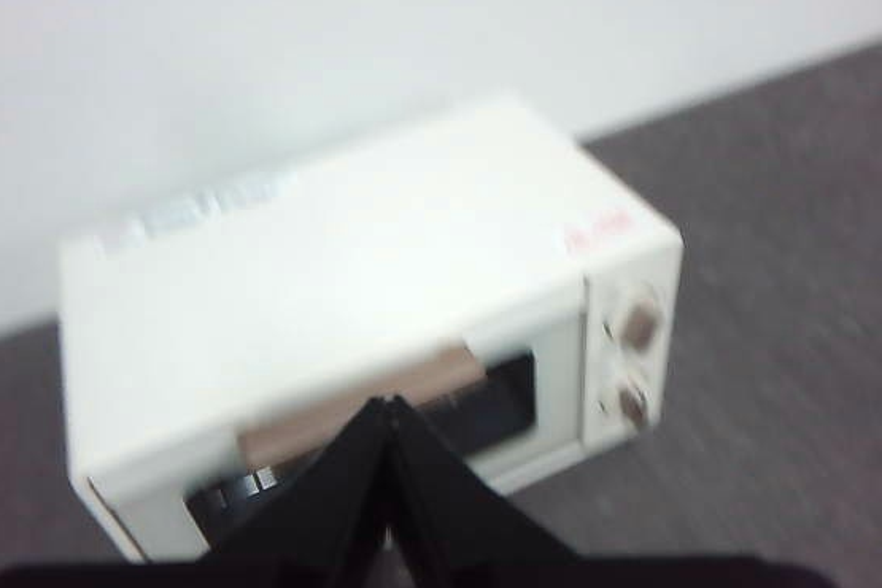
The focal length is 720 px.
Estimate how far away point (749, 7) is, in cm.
84.8
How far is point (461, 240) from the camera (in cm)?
44.0
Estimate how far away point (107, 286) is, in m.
0.459
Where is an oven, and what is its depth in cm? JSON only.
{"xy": [359, 323], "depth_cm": 40.4}
